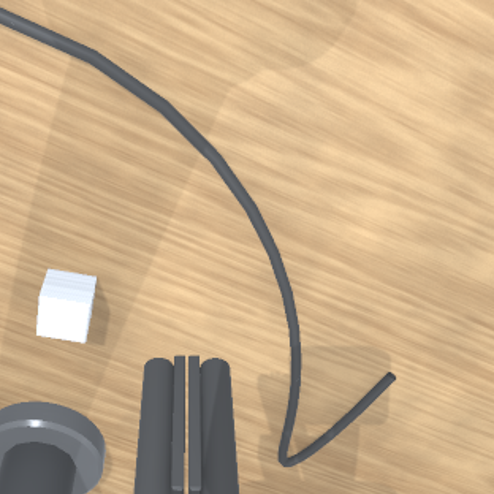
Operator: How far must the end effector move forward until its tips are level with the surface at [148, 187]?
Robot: Around 7.9 inches.
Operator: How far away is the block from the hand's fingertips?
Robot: Around 8.5 inches.
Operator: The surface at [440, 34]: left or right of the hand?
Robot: Right.
